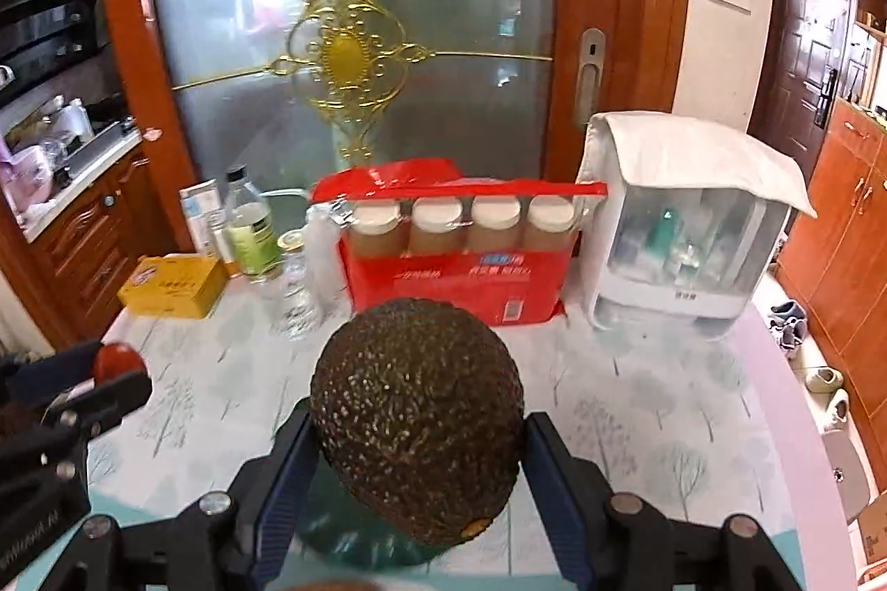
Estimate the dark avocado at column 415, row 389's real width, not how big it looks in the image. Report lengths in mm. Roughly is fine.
My estimate is 64 mm.
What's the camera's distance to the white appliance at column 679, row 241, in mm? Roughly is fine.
Looks like 463 mm.
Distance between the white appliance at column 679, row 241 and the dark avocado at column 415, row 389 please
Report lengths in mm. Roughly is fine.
Roughly 501 mm in a straight line.
